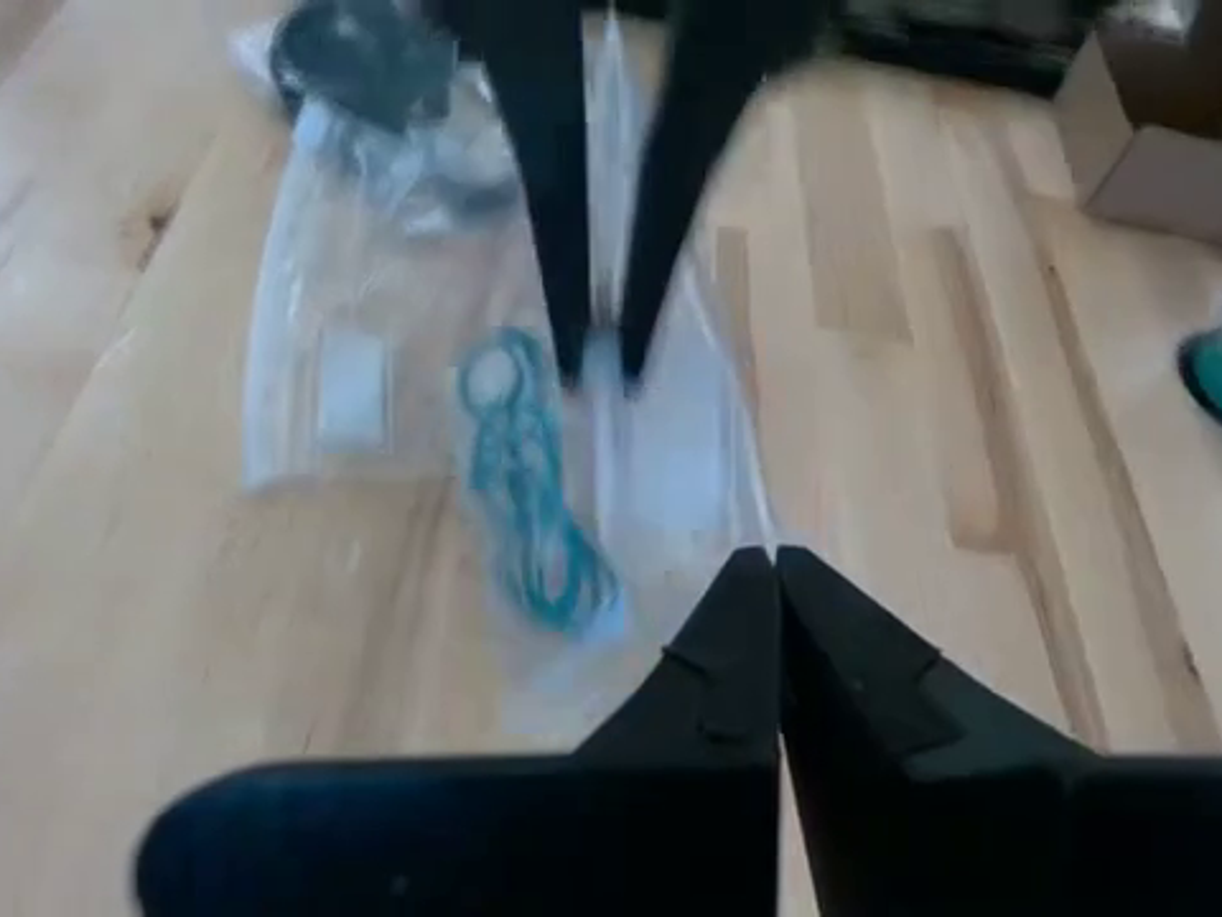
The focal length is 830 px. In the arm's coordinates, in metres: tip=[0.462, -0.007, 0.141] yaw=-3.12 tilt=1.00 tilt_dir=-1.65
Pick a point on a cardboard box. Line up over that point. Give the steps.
Cardboard box: at (1167, 179)
Going straight down, the gripper lands at: (649, 841)
Offset right in the image ≈ 0.249 m
Offset up in the image ≈ 0.316 m
Image right, in the arm's axes = (cos(yaw), sin(yaw)) = (cos(-3.12), sin(-3.12)) = (-1.000, -0.022)
Image up, in the arm's axes = (-sin(yaw), cos(yaw)) = (0.022, -1.000)
Move = offset right × image right + offset up × image up = 0.249 × (-1.000, -0.022) + 0.316 × (0.022, -1.000) = (-0.242, -0.321) m
Goal = tip + move = (0.462, -0.007) + (-0.242, -0.321) = (0.220, -0.328) m
Distance to move = √((-0.242)² + (-0.321)²) = 0.402 m
Lined up to begin with (within 0.02 m)? 0.402 ≥ 0.02, so no
